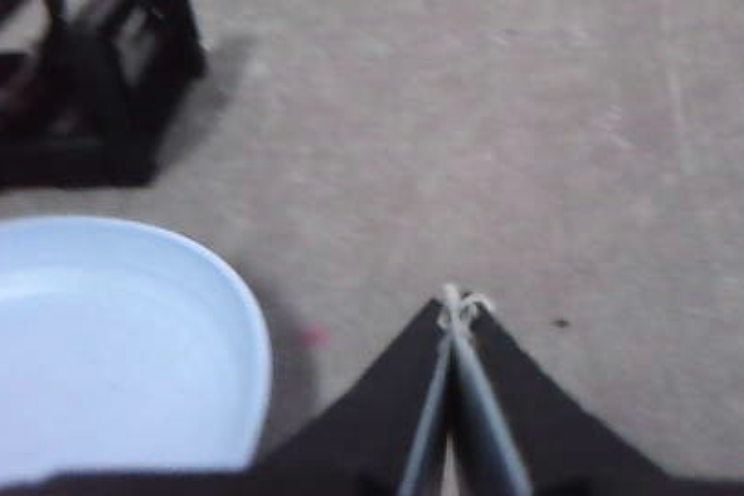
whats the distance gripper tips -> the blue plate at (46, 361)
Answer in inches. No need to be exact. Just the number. 9
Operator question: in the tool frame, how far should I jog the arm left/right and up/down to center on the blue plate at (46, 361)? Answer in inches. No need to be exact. left 6, then down 4
